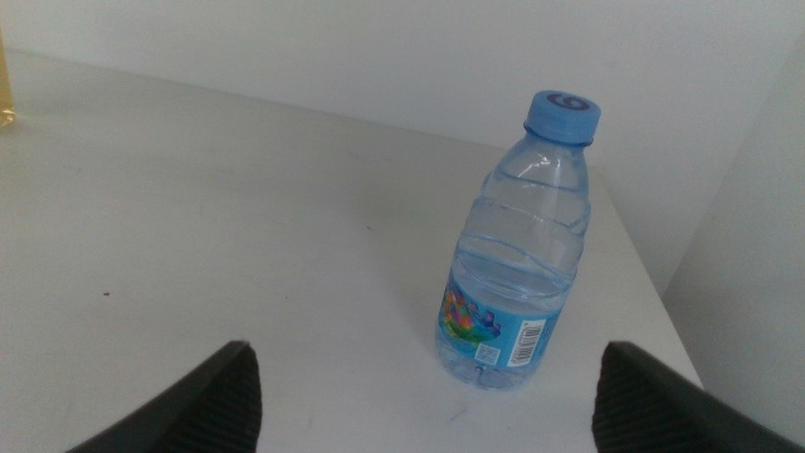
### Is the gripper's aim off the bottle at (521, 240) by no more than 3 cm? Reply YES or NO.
NO.

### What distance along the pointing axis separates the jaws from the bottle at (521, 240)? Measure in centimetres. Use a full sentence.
Depth-wise, along the approach, the bottle at (521, 240) lies in front of the fingers by 14.8 cm.

